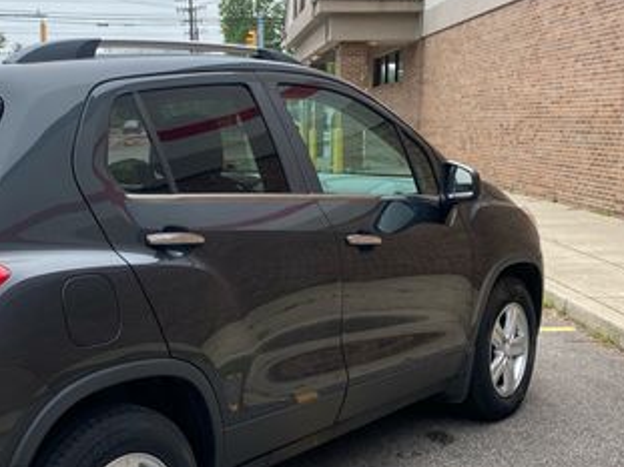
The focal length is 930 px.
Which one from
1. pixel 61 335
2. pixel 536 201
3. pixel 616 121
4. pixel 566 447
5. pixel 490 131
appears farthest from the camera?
pixel 490 131

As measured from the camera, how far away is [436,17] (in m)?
22.2

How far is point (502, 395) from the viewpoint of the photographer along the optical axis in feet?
16.0

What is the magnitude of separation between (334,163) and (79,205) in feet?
5.31

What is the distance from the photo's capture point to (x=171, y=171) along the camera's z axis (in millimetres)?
2983

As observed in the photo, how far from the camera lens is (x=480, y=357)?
4651 mm

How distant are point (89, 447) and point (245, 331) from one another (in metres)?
0.75

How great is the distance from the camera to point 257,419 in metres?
3.19

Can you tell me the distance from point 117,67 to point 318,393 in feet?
4.60

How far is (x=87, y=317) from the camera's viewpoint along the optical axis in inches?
99.1

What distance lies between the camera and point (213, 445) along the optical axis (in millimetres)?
3038

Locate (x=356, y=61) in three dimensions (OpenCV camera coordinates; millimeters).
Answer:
(1198, -4836, 26978)

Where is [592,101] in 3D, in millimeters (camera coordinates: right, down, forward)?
(3840, -1800, 13469)

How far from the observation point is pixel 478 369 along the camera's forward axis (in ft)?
15.3

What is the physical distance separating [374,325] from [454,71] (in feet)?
57.9

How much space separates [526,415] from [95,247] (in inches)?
125

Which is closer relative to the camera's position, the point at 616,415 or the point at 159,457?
the point at 159,457

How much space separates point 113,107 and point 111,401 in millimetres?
894

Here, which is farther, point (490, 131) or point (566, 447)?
point (490, 131)

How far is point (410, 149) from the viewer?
4.27 meters

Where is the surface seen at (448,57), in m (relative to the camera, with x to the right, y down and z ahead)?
(2.96, -3.85, 21.26)

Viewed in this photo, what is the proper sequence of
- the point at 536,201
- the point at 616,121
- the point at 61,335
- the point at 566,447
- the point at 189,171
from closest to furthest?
the point at 61,335, the point at 189,171, the point at 566,447, the point at 616,121, the point at 536,201

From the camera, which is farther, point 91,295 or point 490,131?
point 490,131
